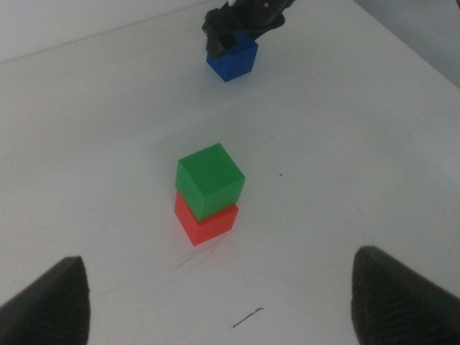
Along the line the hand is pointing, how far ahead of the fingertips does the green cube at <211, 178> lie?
approximately 11.9 inches
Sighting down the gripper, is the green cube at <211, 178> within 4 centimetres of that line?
no
